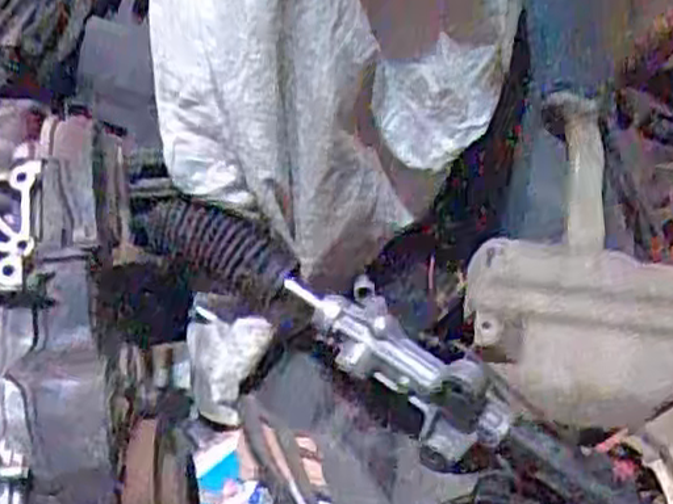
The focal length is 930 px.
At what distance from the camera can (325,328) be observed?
0.97 meters

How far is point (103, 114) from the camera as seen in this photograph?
3.194ft

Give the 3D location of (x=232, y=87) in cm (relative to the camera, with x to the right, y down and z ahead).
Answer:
(-9.7, -15.2, 86.2)

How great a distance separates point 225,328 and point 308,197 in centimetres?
17.7

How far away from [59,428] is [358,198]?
447 mm

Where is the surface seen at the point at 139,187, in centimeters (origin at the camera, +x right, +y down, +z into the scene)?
(-20.9, -6.9, 99.2)

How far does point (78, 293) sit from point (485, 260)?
1.488ft

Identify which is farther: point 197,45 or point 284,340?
point 284,340

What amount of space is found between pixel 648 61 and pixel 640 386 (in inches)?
14.56

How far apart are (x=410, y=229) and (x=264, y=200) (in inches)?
8.28

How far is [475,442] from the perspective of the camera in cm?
95.8

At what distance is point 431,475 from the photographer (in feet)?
3.17

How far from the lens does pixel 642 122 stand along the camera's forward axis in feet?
3.00

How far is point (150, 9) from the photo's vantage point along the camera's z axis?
2.991ft

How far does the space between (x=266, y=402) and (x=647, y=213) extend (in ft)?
1.54

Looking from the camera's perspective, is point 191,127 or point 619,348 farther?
point 619,348

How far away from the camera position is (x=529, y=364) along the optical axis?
982mm

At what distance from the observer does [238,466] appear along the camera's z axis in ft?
3.35

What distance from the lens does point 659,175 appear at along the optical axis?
0.99m

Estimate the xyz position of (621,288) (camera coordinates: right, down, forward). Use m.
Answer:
(0.313, 0.040, 1.027)

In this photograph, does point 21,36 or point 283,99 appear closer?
point 283,99
